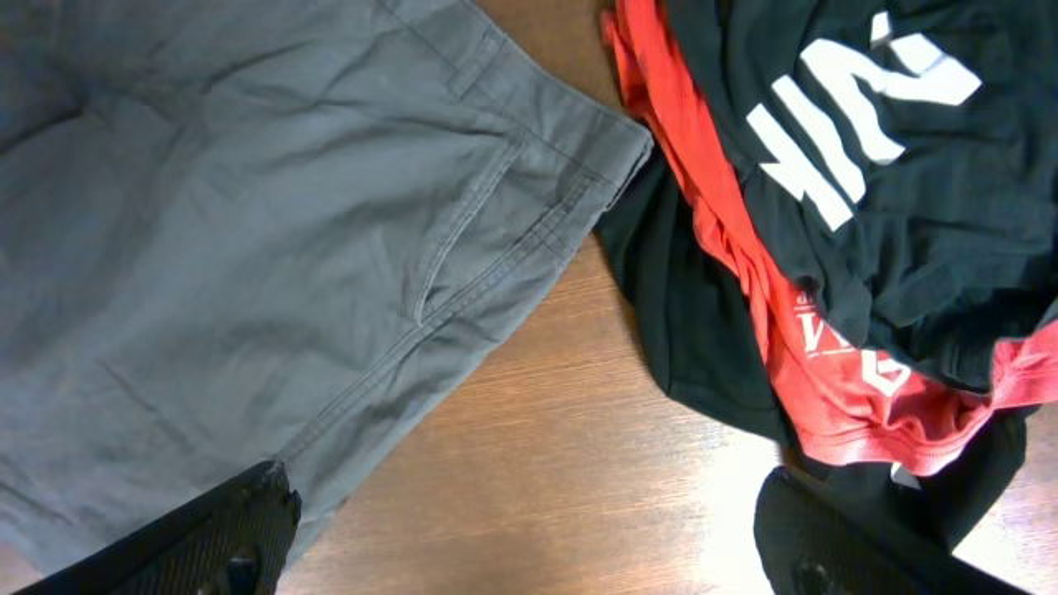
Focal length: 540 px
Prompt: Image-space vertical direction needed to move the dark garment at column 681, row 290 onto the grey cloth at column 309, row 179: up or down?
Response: Up

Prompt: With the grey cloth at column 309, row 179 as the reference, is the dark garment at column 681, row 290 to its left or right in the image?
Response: Right

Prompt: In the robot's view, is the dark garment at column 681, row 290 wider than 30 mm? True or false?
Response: True

